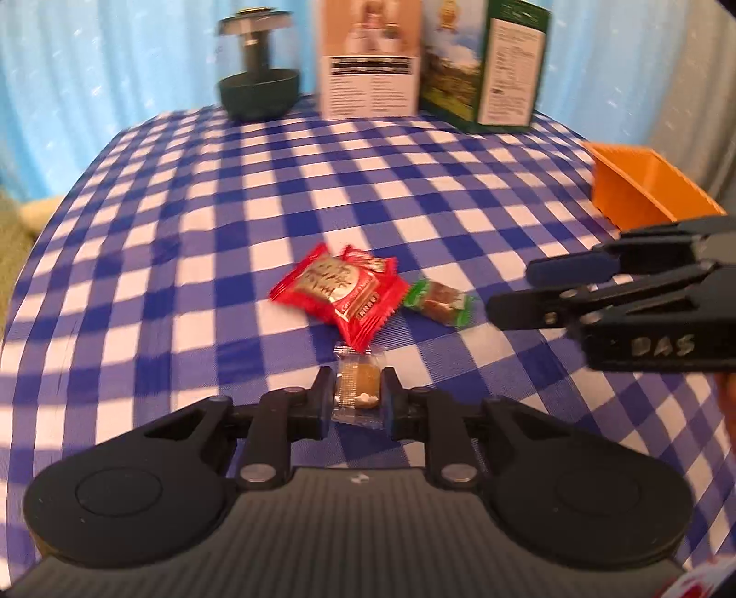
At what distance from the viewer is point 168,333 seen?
18.8 centimetres

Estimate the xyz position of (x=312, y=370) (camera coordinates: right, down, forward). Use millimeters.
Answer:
(-24, 42, 179)

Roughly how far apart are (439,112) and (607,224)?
0.286 metres

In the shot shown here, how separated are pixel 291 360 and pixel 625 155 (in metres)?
0.434

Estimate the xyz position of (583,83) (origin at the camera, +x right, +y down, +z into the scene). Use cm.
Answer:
(56.9, -52.5, 61.3)

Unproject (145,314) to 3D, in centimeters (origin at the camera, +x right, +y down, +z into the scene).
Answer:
(-14.1, 1.5, 19.6)

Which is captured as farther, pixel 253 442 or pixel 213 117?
pixel 213 117

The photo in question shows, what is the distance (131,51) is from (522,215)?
86.4cm

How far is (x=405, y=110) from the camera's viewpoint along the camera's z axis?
43.9cm

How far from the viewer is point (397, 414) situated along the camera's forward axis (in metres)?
0.096

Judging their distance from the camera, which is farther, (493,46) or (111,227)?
(493,46)

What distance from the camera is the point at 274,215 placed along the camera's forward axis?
0.873 ft

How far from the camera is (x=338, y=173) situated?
0.314m

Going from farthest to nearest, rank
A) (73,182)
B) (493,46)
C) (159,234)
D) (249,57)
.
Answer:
(73,182)
(249,57)
(493,46)
(159,234)

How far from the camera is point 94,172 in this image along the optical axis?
1.129 ft

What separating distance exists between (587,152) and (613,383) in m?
0.421

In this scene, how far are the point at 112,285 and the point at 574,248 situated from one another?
0.379m

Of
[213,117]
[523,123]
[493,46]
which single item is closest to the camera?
[493,46]

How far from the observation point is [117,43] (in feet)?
1.593

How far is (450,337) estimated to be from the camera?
19.5 cm

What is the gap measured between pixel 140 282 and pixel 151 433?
0.605 ft

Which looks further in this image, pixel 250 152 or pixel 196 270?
pixel 250 152

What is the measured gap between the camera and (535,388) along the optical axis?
172mm
